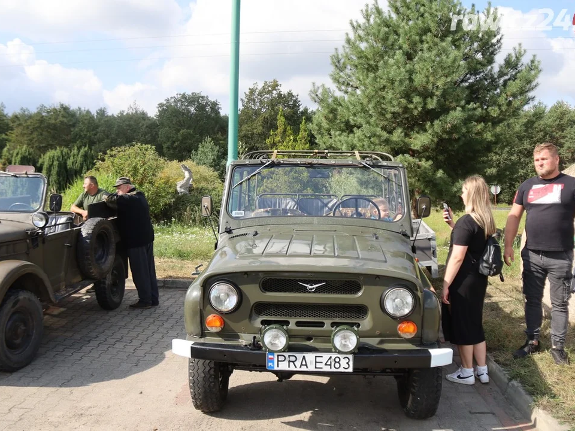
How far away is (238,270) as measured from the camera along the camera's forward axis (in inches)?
137

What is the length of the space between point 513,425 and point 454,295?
1073mm

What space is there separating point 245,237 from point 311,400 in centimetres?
146

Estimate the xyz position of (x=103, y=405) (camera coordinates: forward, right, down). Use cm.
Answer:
(417, -145, 151)

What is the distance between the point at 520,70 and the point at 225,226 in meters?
9.24

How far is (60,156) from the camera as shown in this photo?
3076 centimetres

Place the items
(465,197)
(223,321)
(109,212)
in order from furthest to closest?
(109,212), (465,197), (223,321)

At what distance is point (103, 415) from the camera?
398 cm

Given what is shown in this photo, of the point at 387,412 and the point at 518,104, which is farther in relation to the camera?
the point at 518,104

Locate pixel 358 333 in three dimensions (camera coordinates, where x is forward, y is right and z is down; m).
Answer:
(3.46, 0.47, 0.78)

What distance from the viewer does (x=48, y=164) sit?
98.3 feet

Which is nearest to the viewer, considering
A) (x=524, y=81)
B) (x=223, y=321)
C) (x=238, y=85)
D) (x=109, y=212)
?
(x=223, y=321)

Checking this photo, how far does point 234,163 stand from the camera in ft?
17.0

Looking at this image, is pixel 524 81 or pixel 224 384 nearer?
pixel 224 384

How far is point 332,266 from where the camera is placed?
11.3 feet

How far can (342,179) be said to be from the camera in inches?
204

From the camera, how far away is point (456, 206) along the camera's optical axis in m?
12.4

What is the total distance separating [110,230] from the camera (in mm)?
6850

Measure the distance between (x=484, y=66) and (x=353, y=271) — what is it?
31.4 ft

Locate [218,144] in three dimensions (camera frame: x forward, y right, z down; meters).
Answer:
(50.52, -6.59, -6.83)

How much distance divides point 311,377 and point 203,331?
1.61 meters

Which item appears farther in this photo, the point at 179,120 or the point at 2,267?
the point at 179,120

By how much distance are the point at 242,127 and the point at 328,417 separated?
43.0 meters
